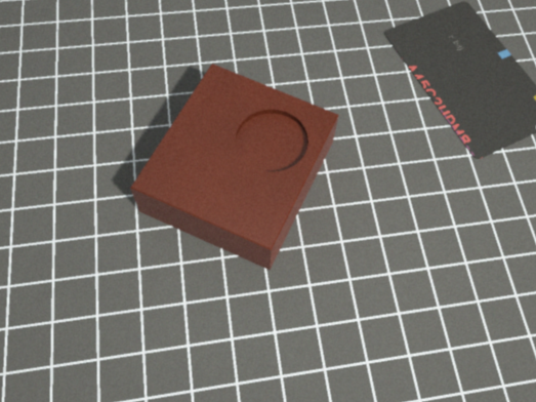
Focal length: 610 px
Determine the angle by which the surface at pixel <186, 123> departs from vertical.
90°
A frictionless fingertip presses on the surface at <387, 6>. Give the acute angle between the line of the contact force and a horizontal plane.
90°
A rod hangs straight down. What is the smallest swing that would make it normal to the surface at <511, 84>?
0°
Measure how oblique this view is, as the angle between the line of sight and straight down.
25°
